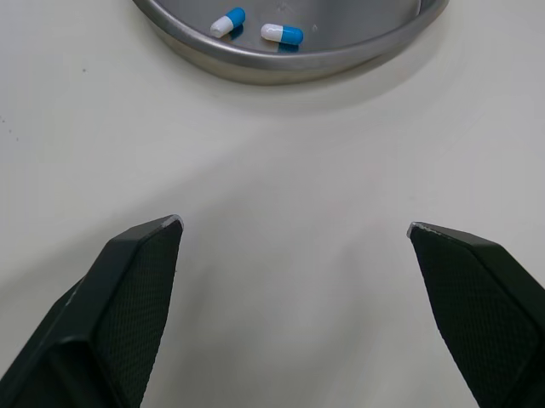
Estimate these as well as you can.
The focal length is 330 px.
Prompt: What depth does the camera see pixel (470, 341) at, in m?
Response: Roughly 0.073 meters

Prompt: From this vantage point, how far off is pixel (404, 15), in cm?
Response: Roughly 18.2 centimeters

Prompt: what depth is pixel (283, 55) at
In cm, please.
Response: Roughly 13.3 centimeters

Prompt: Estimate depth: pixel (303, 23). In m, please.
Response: Roughly 0.169 meters

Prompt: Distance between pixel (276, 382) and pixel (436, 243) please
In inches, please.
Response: Roughly 2.7 inches

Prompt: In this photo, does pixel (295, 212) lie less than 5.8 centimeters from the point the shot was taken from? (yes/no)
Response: No

